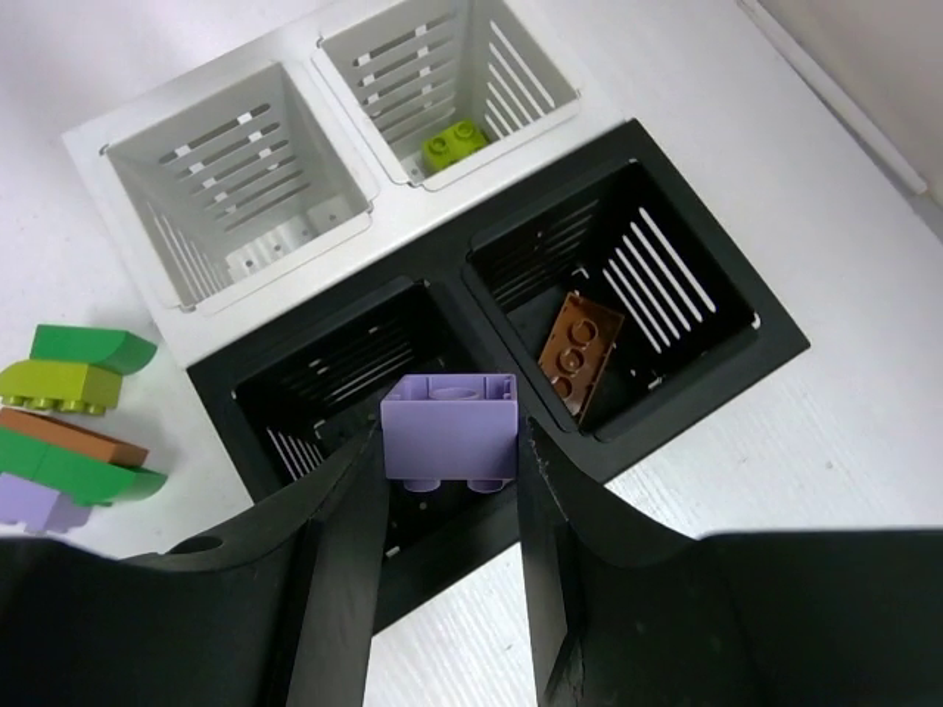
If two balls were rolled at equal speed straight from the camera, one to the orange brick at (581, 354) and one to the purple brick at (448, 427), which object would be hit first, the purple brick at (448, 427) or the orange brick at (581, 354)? The purple brick
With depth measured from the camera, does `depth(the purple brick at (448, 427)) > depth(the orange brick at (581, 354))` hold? No
